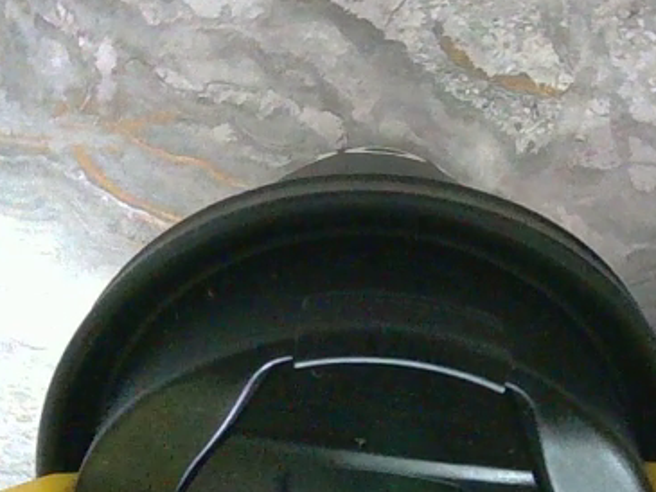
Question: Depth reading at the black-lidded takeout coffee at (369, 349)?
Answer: Depth: 0.074 meters.

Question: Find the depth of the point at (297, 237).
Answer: The depth is 0.086 meters.

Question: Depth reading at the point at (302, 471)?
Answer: That's 0.079 meters.

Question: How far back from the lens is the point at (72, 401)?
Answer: 0.094 meters.

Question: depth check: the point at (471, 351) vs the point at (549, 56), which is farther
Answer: The point at (549, 56) is further away.

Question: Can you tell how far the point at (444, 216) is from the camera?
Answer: About 0.083 meters from the camera.

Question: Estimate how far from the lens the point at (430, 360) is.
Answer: The camera is 0.074 meters from the point at (430, 360).

